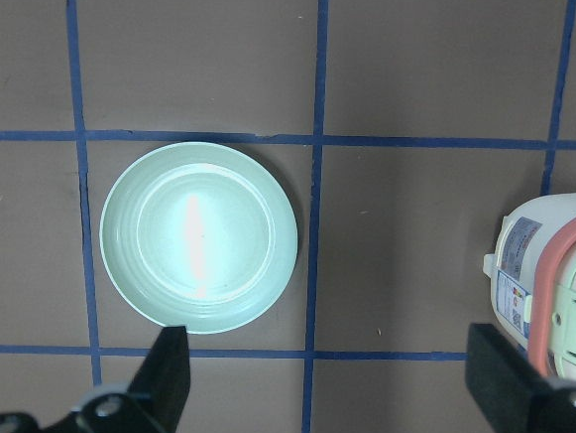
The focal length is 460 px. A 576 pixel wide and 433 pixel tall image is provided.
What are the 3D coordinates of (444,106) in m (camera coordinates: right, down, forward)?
(0.161, -0.112, 0.472)

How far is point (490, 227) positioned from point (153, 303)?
36.7 centimetres

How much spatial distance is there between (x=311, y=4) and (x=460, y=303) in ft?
1.14

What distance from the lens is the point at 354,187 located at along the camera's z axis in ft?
1.58

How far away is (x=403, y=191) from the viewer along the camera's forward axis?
18.98 inches

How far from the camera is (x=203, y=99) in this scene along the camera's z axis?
469mm

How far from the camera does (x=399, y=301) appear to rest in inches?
19.55

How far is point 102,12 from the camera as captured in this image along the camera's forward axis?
458 millimetres

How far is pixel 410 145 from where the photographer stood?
476 mm

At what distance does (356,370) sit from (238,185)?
242 millimetres

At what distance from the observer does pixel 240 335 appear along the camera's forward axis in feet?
1.64

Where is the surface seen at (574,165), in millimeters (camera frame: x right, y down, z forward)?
(301, -54, 480)

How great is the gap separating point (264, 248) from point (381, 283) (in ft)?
0.43

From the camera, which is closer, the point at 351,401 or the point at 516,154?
the point at 516,154

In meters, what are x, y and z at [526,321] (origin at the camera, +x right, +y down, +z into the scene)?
(0.196, 0.086, 0.374)

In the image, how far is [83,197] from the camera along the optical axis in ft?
1.58

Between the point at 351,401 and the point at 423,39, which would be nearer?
the point at 423,39

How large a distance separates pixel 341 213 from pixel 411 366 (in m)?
0.19

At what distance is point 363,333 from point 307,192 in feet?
0.55

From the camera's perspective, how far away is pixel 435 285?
494 millimetres
